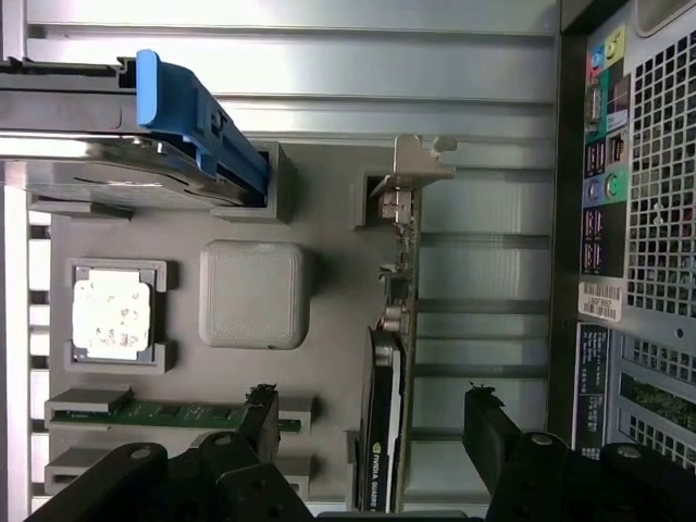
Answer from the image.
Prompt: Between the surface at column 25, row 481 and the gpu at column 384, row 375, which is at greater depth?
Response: The surface at column 25, row 481.

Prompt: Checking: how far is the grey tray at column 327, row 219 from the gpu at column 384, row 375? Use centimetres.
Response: Roughly 10.8cm.

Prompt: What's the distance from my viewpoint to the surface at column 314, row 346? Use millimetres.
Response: Roughly 255mm.

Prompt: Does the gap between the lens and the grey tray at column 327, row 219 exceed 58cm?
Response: No.

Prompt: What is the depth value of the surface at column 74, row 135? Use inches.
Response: Roughly 4.1in.

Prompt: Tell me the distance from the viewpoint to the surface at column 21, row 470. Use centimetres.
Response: Roughly 26.5cm.

